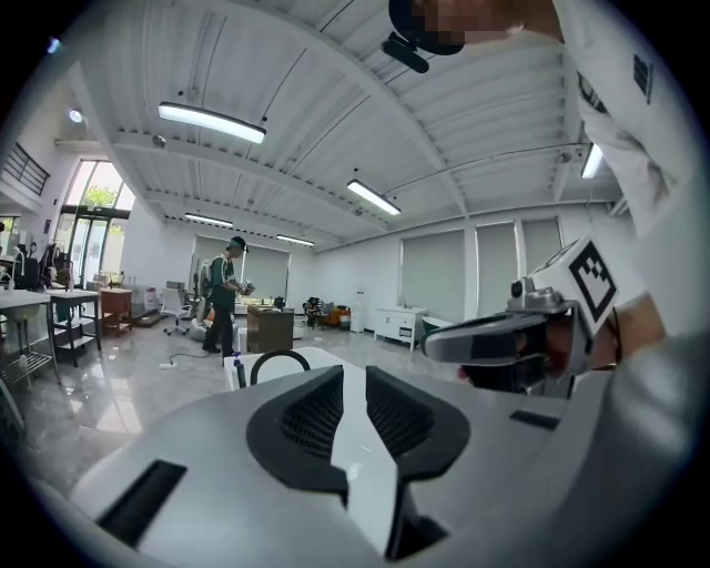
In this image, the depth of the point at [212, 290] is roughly 1.85 m.
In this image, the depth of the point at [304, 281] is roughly 6.22 m.
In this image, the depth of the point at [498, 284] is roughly 2.81 m.
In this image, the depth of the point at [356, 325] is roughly 4.94 m.
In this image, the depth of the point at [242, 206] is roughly 3.62 m.
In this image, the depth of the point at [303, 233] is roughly 5.04 m.
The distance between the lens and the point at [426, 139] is 1.59 m.
